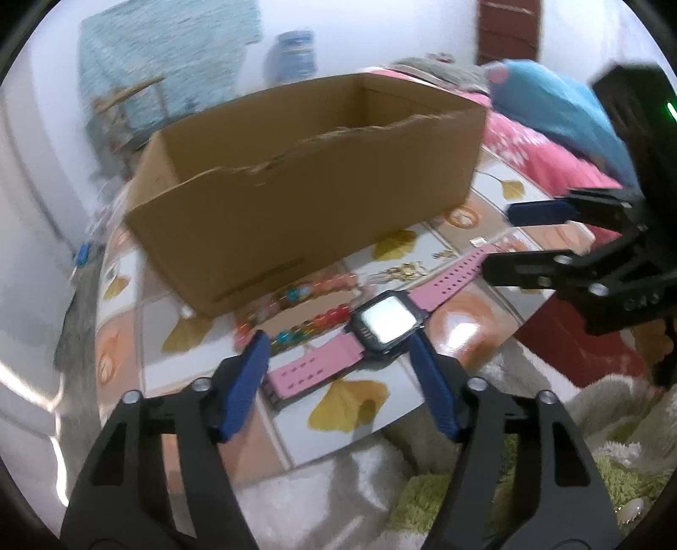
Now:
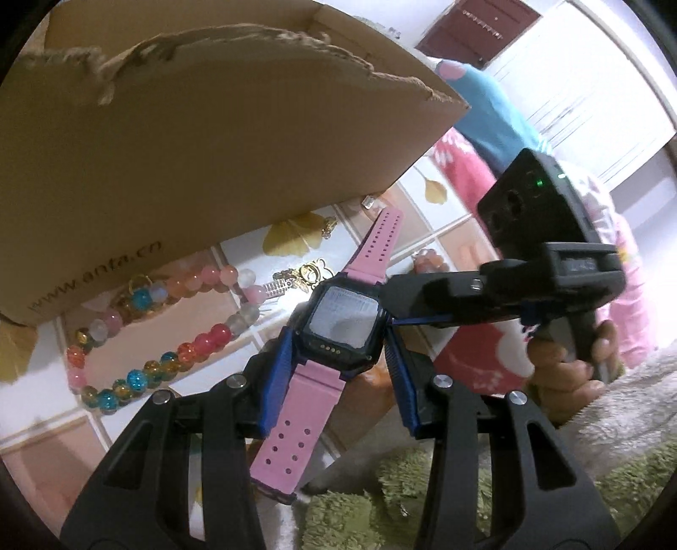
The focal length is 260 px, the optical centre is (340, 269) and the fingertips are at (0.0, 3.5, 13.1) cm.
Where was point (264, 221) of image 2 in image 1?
[371, 241]
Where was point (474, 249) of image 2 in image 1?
[562, 231]
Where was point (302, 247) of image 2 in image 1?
[399, 253]
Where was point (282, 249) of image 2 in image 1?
[386, 256]
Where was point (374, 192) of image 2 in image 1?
[454, 205]
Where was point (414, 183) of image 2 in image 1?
[491, 188]
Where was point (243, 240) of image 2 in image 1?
[359, 254]
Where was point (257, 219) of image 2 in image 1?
[365, 241]
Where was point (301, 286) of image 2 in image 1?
[401, 277]
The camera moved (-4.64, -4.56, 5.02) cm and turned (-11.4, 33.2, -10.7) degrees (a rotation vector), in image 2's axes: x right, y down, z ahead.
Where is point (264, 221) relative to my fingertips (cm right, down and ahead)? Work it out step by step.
Match in image 1: (371, 241)
Lens distortion: small
Without the rotation = (371, 241) rotated by (11.4, -33.2, 10.7) degrees = (221, 171)
Parallax in y = 171 - 221 = -50 px
Pixels from centre = 171 - 269 = -98 px
Depth = (focal length * move down - pixels from centre * move ahead) / parallax = (260 * (-4.56) - (-98) * 5.02) / (-50) = (-1185.6 - (-491.96)) / (-50) = -693.64 / (-50) = 13.9 cm
Right of the camera ≈ -4.3 cm
Down from the camera ≈ -2.7 cm
From the fingertips = (right, down, depth) - fingertips = (-4.3, -2.7, 13.9) - (0.0, 3.5, 13.1) = (-4.3, -6.2, 0.8) cm
Between the fingers? no
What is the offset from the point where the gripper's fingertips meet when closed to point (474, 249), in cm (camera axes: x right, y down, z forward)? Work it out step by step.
Match in image 1: (562, 231)
Lens distortion: too large to triangulate
Depth ≈ 27.6 cm
Right of the camera ≈ 15.8 cm
Down from the camera ≈ -2.3 cm
From the fingertips = (right, down, depth) - fingertips = (15.8, -2.3, 27.6) - (0.0, 3.5, 13.1) = (15.8, -5.8, 14.5) cm
Between the fingers? no
